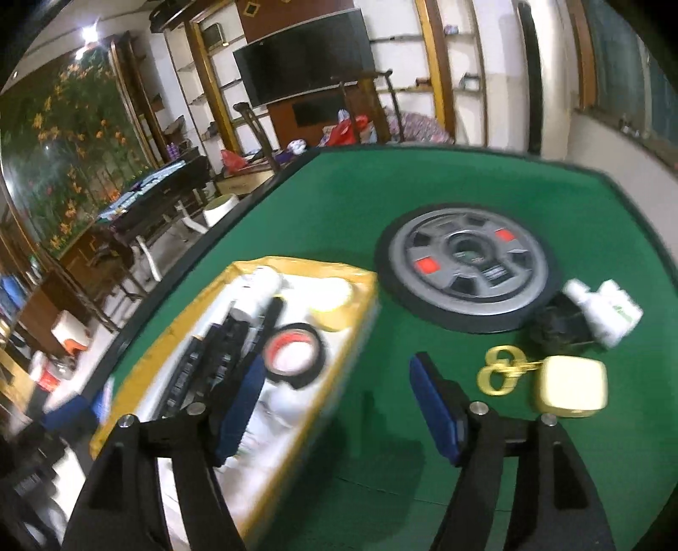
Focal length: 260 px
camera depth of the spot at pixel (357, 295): 0.228 m
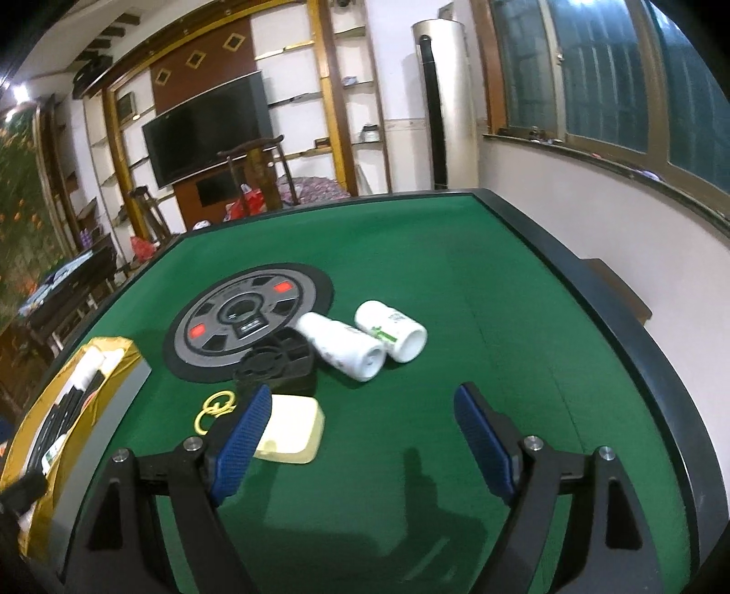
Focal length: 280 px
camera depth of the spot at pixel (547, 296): 0.265 m
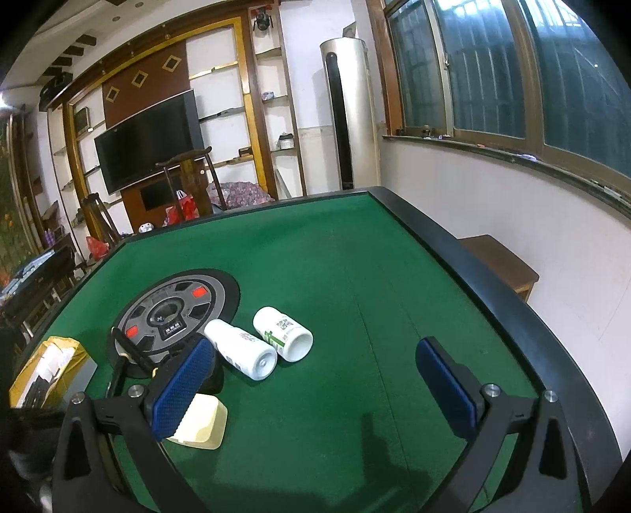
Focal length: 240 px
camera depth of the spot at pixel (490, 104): 0.798 m
